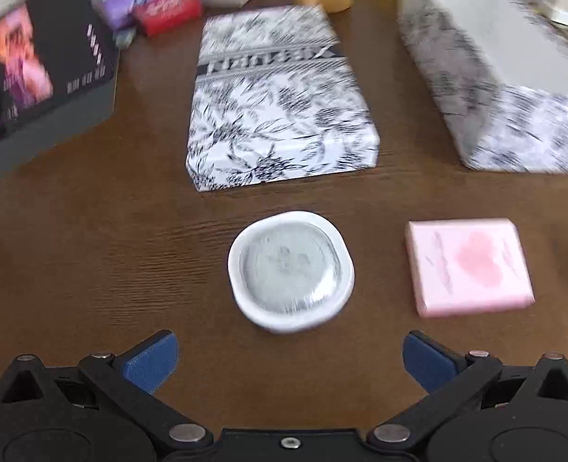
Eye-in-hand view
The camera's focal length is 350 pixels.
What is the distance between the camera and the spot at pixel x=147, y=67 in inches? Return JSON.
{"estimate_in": 15.9}
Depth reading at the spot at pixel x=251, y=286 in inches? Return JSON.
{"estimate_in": 8.6}
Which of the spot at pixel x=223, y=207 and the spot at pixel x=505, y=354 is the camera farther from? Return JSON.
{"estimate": "spot at pixel x=223, y=207"}
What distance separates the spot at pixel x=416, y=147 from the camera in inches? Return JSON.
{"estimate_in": 11.9}
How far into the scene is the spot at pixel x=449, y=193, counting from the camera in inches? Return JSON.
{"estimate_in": 10.9}
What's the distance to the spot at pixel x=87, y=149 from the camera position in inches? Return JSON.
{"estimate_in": 13.2}
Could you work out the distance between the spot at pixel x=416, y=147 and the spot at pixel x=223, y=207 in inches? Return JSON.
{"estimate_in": 7.3}
